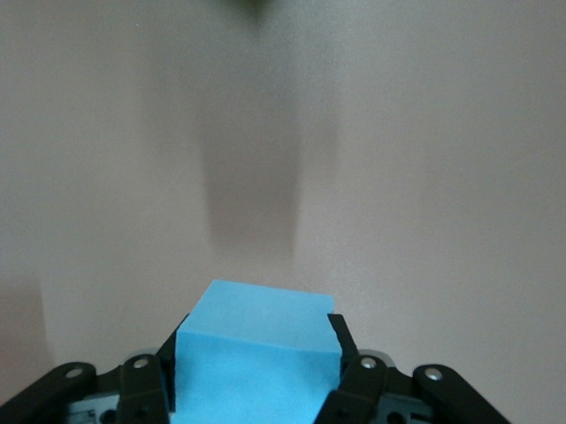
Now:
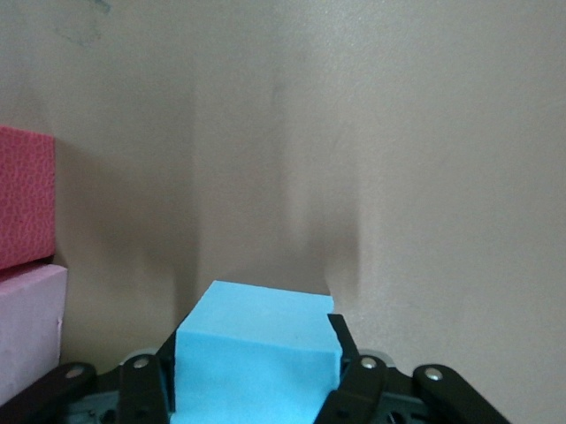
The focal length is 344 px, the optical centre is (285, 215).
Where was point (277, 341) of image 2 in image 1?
moved
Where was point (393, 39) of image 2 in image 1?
[146, 264]
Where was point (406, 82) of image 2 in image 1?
[156, 287]
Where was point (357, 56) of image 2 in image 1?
[127, 274]
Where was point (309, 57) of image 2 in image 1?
[100, 275]
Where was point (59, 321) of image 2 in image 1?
out of view
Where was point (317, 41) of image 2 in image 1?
[104, 267]
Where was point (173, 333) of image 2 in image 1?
on the gripper
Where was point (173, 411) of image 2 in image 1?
moved
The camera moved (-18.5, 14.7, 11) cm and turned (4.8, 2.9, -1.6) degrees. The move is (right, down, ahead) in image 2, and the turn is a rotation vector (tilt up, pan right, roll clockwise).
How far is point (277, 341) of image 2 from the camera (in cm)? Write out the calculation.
Match in image 1: it moved, so can't triangulate
Depth by eye ≈ 11.6 cm
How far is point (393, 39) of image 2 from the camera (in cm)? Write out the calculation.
Match in image 1: (146, 264)
Lens distortion: small
With the camera's turn undone = (146, 264) rotated by (-4.8, -2.9, 1.6) degrees = (121, 291)
Disparity in x = 121 − 393 = -272 px
Pixels from centre = 121 − 285 = -164 px
Depth = (focal length × move right − pixels from centre × move ahead) ÷ disparity = (344 × (-18.5) − (-164) × 11) ÷ (-272) = (-6364 − (-1804)) ÷ (-272) = -4560 ÷ (-272) = 16.8 cm
